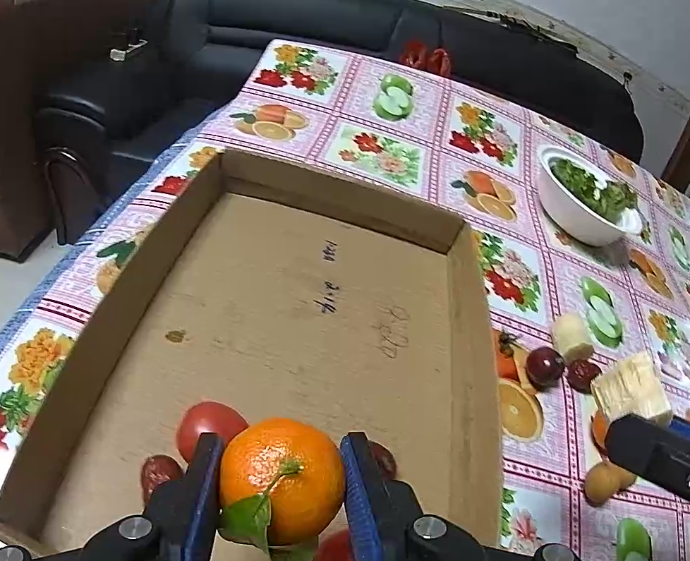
How far from the brown armchair at 19,82 is the black sofa at 374,48 in inches? Round it. -> 44 inches.
Is the shallow cardboard box at 296,306 more than 14 inches from where the picture was taken? (yes/no) -> No.
Taking point 409,436 as the reference, how far behind it is the black sofa at 374,48 in depth in inches? Round it. -> 44 inches.
How far off is point 168,273 from whoever took this picture in inches? Round it. -> 10 inches.
